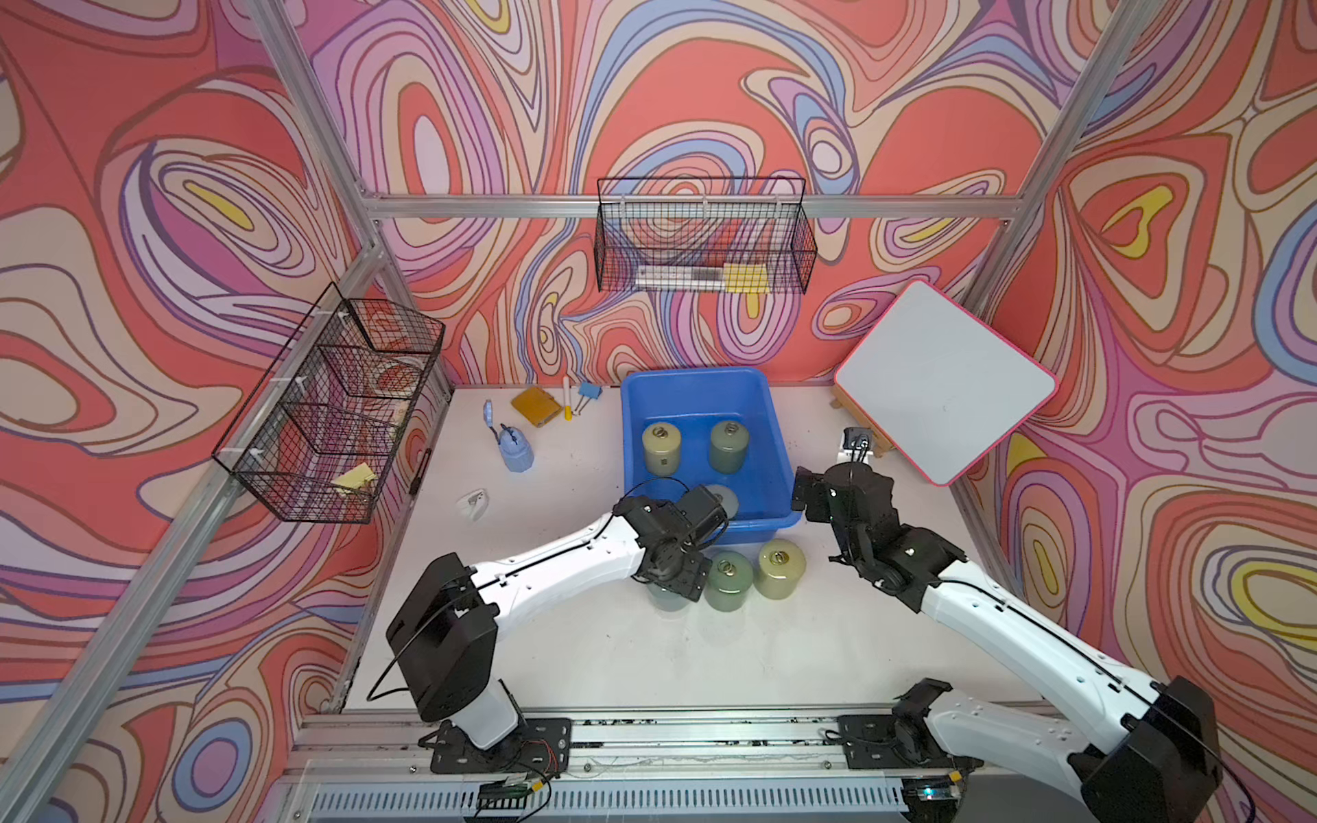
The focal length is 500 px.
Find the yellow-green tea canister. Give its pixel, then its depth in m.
(781, 562), 0.836 m
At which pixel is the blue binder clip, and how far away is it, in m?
(588, 391), 1.207 m
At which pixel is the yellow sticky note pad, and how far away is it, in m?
(538, 407), 1.173 m
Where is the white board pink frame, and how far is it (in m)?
(942, 388), 1.143 m
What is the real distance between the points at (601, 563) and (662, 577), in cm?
18.7
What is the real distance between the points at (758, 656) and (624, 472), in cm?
38.8
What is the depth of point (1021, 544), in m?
0.94
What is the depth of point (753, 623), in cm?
87.2
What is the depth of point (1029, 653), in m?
0.46
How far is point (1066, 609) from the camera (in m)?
0.84
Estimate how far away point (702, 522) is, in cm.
65.3
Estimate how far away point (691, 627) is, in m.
0.86
